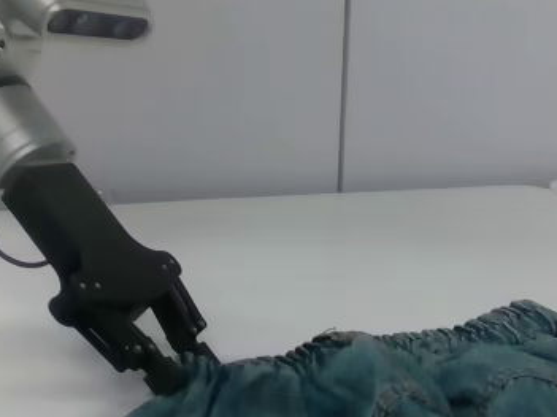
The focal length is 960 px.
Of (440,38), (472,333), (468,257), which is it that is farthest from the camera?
(440,38)

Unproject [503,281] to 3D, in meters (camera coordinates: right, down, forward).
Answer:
(0.162, 0.053, 0.693)

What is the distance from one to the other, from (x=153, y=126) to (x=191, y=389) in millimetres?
400

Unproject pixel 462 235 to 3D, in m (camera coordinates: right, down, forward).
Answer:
(0.151, 0.022, 0.796)

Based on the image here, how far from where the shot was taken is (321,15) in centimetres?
85.4

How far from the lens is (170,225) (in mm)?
812

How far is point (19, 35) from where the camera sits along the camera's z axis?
1.693 ft

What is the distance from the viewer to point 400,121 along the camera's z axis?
90.8 cm

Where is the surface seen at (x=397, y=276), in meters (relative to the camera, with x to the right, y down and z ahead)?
(0.087, 0.050, 0.699)

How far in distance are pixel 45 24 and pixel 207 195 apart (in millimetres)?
406

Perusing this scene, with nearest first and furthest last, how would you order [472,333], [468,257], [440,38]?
[472,333] → [468,257] → [440,38]

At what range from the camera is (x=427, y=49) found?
0.887 meters

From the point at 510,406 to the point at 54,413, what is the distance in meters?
0.235

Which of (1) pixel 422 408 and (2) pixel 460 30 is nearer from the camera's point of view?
(1) pixel 422 408

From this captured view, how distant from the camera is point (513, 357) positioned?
1.748 feet

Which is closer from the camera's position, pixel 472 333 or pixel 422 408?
pixel 422 408

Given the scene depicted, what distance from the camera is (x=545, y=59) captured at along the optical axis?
91.7cm

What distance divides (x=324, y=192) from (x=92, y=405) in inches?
17.74

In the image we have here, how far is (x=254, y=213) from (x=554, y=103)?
1.032ft

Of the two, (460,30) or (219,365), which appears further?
(460,30)

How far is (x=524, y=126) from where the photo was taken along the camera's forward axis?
3.080 ft

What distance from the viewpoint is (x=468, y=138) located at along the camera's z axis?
93.0 cm

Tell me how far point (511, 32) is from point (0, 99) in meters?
0.541
